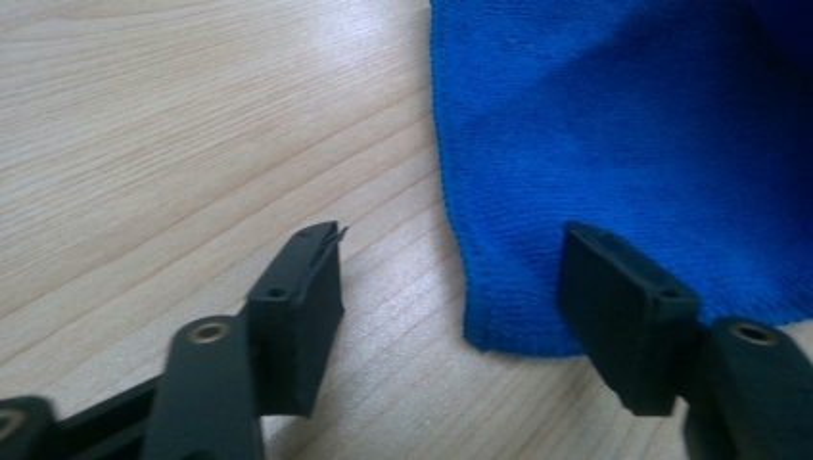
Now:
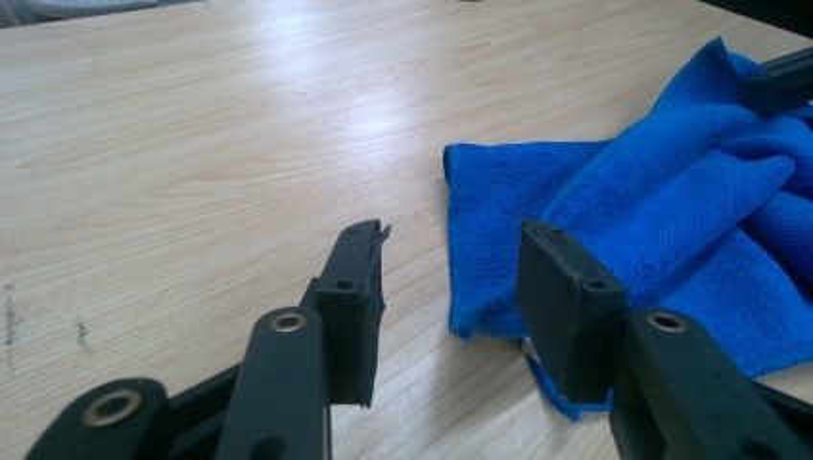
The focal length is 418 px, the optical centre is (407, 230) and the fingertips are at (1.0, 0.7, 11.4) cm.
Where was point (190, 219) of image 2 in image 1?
[46, 72]
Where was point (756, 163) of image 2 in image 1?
out of view
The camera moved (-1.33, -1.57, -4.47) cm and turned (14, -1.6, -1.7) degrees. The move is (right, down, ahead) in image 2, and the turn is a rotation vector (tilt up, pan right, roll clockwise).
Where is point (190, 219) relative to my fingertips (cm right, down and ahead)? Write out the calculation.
Same point in image 1: (46, 72)
Lens distortion: small
Corrected for the turn = (46, 72) rotated by (-14, 1.6, 1.7) degrees = (90, 174)
Disparity in x = 90 - 190 = -100 px
Pixels from centre = 90 - 407 = -317 px
Depth = (focal length * move right - pixels from centre * move ahead) / disparity = (418 * (-1.33) - (-317) * (-4.47)) / (-100) = (-555.94 - 1416.99) / (-100) = -1972.93 / (-100) = 19.7 cm
Right of the camera = (x - centre x) * depth / focal length = (190 - 407) * 19.7 / 418 = -10.2 cm
Down from the camera = (y - centre y) * depth / focal length = (219 - 230) * 19.7 / 418 = -0.5 cm
From the fingertips = (right, down, depth) - fingertips = (-10.2, -0.5, 19.7) - (1.0, 0.7, 11.4) = (-11.2, -1.2, 8.3) cm
Between the fingers? no
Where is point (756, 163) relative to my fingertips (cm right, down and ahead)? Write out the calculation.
Same point in image 1: out of view, so can't triangulate
Estimated depth: about 19.7 cm
Right of the camera: about 16.7 cm
Down from the camera: about -3.2 cm
From the fingertips = (right, down, depth) - fingertips = (16.7, -3.2, 19.7) - (1.0, 0.7, 11.4) = (15.7, -3.9, 8.3) cm
Between the fingers? no
